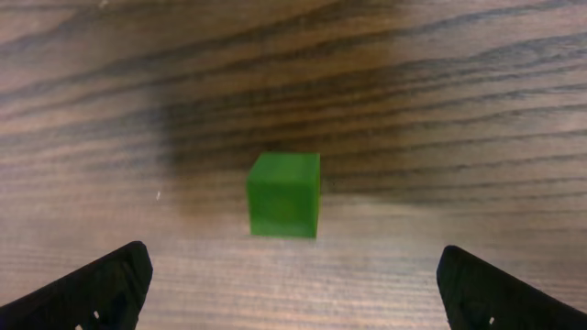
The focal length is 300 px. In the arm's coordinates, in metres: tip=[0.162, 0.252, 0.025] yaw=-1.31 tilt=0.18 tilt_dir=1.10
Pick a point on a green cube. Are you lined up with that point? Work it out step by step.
Green cube: pixel (284, 175)
Spot straight below the gripper: (298, 234)
Error right in the picture ≈ -0.007 m
Error up in the picture ≈ 0.020 m
Picture right, in the arm's axes = (cos(yaw), sin(yaw)) = (cos(-1.31), sin(-1.31)) = (0.258, -0.966)
Picture up, in the arm's axes = (-sin(yaw), cos(yaw)) = (0.966, 0.258)
Move = error right * picture right + error up * picture up = -0.007 * (0.258, -0.966) + 0.020 * (0.966, 0.258) = (0.018, 0.012) m
New position = tip + move = (0.162, 0.252) + (0.018, 0.012) = (0.180, 0.264) m
Length of the move = sqrt(0.018^2 + 0.012^2) = 0.022 m
Lined up (within 0.02 m)? 0.022 >= 0.02, so no
